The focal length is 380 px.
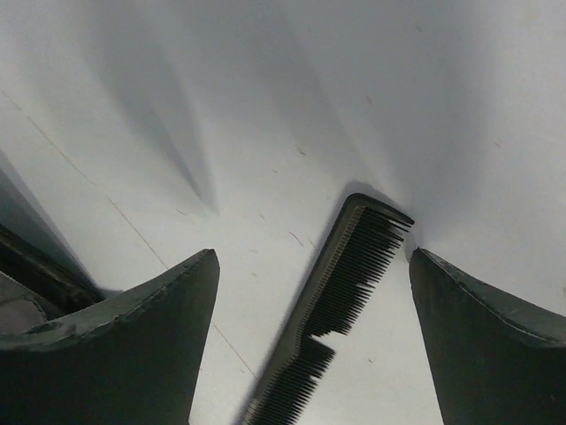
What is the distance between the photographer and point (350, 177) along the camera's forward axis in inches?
5.52

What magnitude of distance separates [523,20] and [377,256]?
0.093 m

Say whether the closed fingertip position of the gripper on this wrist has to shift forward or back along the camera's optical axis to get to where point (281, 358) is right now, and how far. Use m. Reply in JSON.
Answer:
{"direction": "forward", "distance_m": 0.042}

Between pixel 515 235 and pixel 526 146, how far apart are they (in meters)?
0.033

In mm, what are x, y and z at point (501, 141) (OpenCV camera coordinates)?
(72, -24, 119)

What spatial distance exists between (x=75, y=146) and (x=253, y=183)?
0.080 m

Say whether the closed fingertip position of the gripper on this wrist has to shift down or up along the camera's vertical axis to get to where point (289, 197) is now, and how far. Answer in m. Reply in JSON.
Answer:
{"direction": "up", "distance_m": 0.024}

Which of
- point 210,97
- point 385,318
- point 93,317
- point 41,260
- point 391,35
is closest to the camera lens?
point 93,317

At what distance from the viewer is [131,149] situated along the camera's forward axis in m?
0.162

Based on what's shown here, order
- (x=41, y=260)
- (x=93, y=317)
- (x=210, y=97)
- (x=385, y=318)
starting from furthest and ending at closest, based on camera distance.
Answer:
(x=41, y=260) → (x=385, y=318) → (x=210, y=97) → (x=93, y=317)

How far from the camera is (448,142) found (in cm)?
12.5

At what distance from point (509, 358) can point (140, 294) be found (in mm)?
86

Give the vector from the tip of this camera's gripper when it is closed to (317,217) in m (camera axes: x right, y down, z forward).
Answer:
(0.001, -0.016, 0.002)

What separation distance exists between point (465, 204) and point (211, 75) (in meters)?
0.102

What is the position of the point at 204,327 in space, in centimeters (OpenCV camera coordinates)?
(-2.7, 4.0, 13.4)

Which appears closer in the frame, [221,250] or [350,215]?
[350,215]

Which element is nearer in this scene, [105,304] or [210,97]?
[105,304]

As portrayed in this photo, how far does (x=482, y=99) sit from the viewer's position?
11.6cm

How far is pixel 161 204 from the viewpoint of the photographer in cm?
17.0

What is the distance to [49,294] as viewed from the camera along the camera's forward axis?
19.1 centimetres

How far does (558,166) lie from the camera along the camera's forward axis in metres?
0.117

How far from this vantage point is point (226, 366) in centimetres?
20.5

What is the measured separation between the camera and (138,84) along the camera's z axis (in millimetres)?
149

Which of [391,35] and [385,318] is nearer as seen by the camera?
[391,35]

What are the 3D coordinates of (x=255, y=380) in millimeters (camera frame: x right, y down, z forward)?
(-15, 90, 204)

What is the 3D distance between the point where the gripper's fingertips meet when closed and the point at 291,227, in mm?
16
